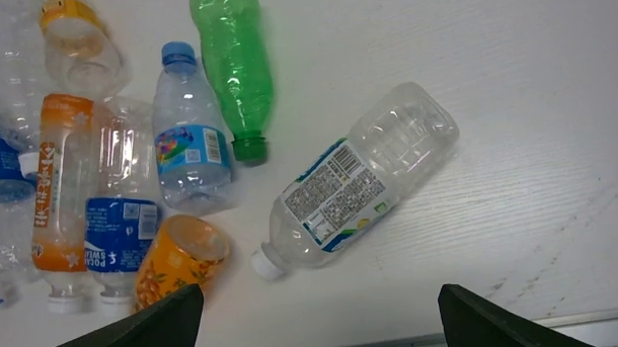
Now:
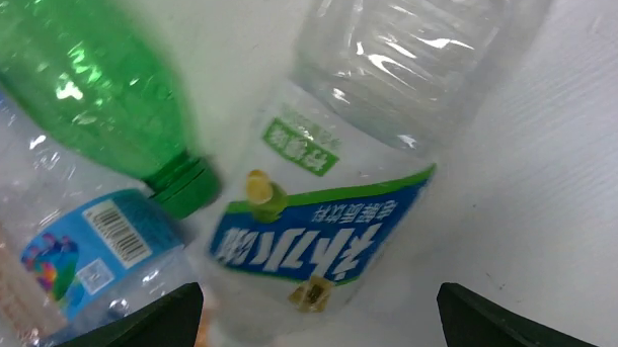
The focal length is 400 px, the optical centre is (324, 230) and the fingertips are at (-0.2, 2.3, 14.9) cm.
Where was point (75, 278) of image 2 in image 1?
[183, 152]
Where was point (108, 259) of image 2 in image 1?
[202, 152]
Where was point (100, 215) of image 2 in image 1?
[209, 134]
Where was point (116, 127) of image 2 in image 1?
[239, 105]
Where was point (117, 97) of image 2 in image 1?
[245, 94]
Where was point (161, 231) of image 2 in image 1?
[227, 159]
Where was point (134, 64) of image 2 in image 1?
[261, 85]
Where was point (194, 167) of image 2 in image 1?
[260, 139]
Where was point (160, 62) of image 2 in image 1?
[272, 91]
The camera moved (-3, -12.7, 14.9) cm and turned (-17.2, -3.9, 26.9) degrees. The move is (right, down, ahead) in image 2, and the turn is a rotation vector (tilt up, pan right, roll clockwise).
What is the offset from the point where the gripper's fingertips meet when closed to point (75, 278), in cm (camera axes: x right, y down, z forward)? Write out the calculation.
Same point in image 1: (183, 152)
Lens distortion: small
With the camera's turn undone = (183, 152) rotated by (17.2, 3.9, -26.9) degrees = (152, 98)
Shift in y = 98 - 278 = -180 px
Pixels from centre = 98 - 230 = -132 px
Depth = (focal length * move down - pixels from centre * move ahead) / shift = (400 * (-12.7) - (-132) * 14.9) / (-180) = (-5080 - (-1966.8)) / (-180) = -3113.2 / (-180) = 17.3 cm
Right of the camera = (x - centre x) * depth / focal length = (75 - 324) * 17.3 / 400 = -10.8 cm
Down from the camera = (y - centre y) * depth / focal length = (278 - 230) * 17.3 / 400 = 2.1 cm
From the fingertips = (right, down, depth) - fingertips = (-10.8, 2.1, 17.3) - (-0.2, 2.3, 14.9) = (-10.6, -0.2, 2.4) cm
If I closed now, would that point be between the fingertips? no
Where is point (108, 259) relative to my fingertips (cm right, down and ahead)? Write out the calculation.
Same point in image 1: (202, 152)
Lens distortion: small
With the camera's turn undone = (202, 152) rotated by (17.2, 3.9, -26.9) degrees = (169, 89)
Shift in y = 89 - 259 = -170 px
Pixels from centre = 89 - 230 = -141 px
Depth = (focal length * move down - pixels from centre * move ahead) / shift = (400 * (-12.7) - (-141) * 14.9) / (-170) = (-5080 - (-2100.9)) / (-170) = -2979.1 / (-170) = 17.5 cm
Right of the camera = (x - centre x) * depth / focal length = (108 - 324) * 17.5 / 400 = -9.4 cm
Down from the camera = (y - centre y) * depth / focal length = (259 - 230) * 17.5 / 400 = 1.3 cm
From the fingertips = (right, down, depth) - fingertips = (-9.4, 1.3, 17.5) - (-0.2, 2.3, 14.9) = (-9.2, -1.0, 2.6) cm
If I closed now, would that point be between the fingertips? no
